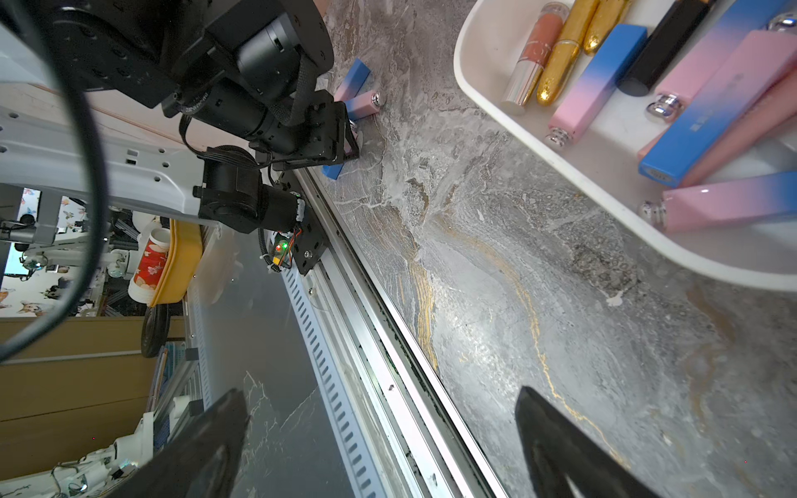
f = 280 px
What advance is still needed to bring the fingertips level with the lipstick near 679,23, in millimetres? 152 millimetres in the pointing direction.
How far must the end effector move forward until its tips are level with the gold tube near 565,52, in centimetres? That'd be 18.8 centimetres.
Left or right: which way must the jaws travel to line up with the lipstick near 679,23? Hmm, right.
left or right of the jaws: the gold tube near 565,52 Right.
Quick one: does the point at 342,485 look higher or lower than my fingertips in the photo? The point at 342,485 is lower in the photo.
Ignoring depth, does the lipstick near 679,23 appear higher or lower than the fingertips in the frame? In the frame, the lipstick near 679,23 appears higher than the fingertips.
